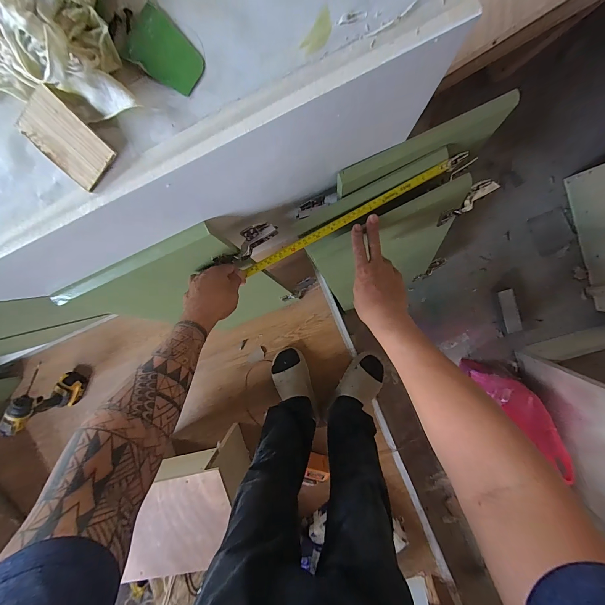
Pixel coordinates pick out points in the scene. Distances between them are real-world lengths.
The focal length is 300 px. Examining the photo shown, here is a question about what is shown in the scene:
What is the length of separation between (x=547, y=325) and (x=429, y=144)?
0.972 meters

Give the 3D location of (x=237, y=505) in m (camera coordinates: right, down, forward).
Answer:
(-0.128, 0.398, 0.581)

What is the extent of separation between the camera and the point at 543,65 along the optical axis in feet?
2.807

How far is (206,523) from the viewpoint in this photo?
81.7cm

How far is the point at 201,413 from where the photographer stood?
1136 millimetres

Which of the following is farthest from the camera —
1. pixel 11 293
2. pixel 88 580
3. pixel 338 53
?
pixel 11 293

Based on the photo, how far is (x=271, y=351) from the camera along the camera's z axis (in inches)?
41.97

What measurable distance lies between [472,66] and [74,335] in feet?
4.978

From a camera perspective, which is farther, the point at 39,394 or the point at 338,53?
the point at 39,394

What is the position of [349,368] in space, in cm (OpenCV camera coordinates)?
(15.9, 22.4, 101.1)

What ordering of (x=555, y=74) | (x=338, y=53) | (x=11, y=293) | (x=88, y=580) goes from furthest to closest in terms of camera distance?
(x=555, y=74) → (x=11, y=293) → (x=338, y=53) → (x=88, y=580)

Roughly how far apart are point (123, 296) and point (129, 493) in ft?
2.933

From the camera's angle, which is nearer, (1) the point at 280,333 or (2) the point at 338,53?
(2) the point at 338,53

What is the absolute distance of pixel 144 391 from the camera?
33.2cm

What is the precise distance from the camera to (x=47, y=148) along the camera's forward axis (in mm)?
260

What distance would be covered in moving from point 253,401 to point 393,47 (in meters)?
1.056

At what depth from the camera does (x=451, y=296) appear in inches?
41.62

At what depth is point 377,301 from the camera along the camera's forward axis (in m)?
0.450

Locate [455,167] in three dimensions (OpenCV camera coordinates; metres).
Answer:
(0.296, -0.262, 0.574)

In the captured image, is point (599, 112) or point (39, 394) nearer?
point (599, 112)

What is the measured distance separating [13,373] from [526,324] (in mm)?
1911

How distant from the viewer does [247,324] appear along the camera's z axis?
3.481 feet

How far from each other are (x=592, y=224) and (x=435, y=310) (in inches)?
20.54
